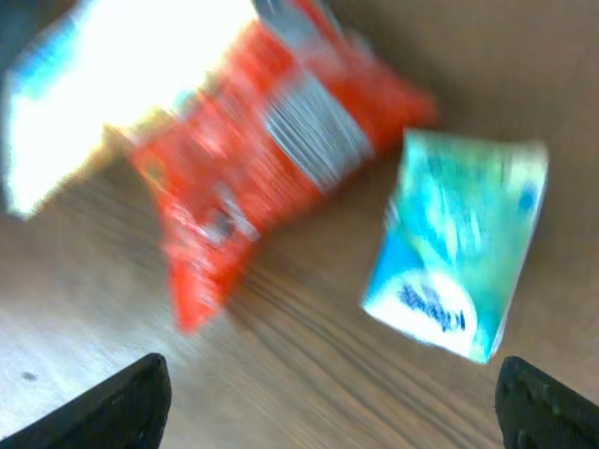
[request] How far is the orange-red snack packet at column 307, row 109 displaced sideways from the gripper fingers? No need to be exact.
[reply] left by 1cm
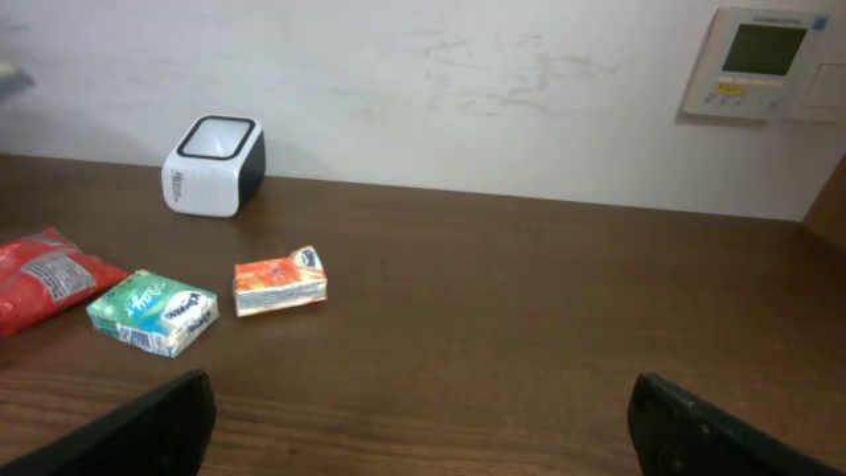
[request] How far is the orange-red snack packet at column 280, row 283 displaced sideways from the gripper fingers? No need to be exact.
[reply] left by 12cm
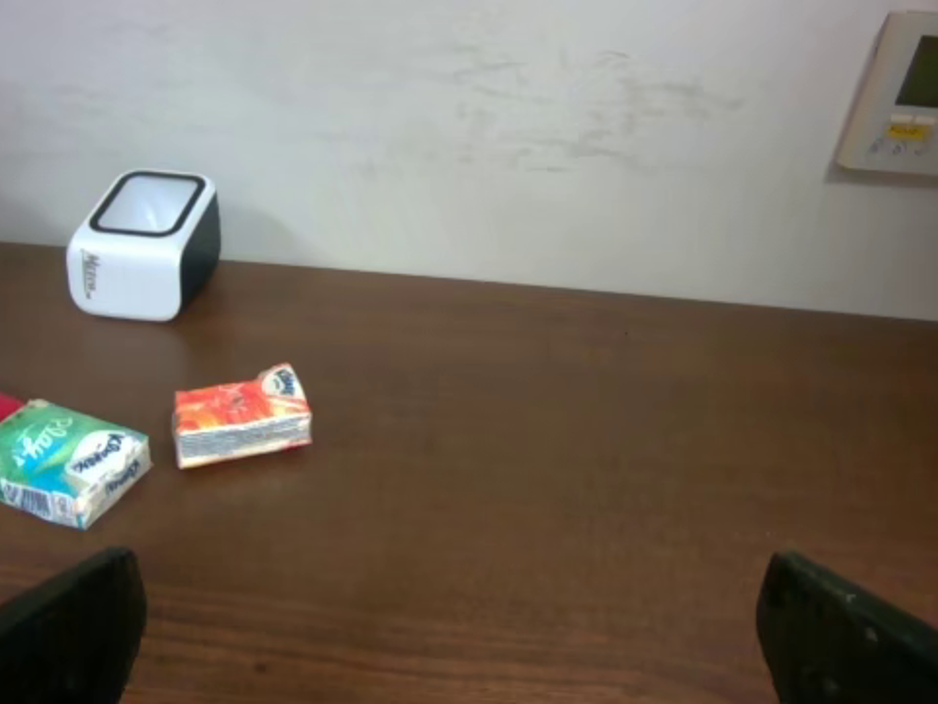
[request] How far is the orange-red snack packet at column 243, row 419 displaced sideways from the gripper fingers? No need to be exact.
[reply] left by 12cm
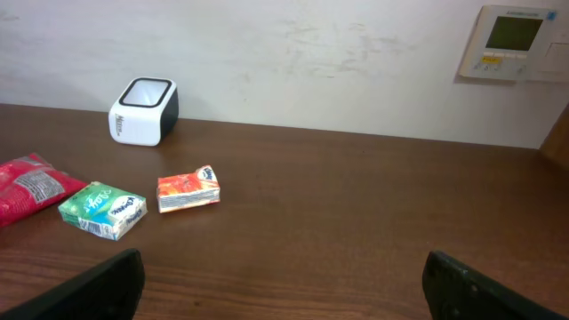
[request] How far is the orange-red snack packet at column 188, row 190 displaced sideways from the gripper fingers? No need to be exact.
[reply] left by 12cm
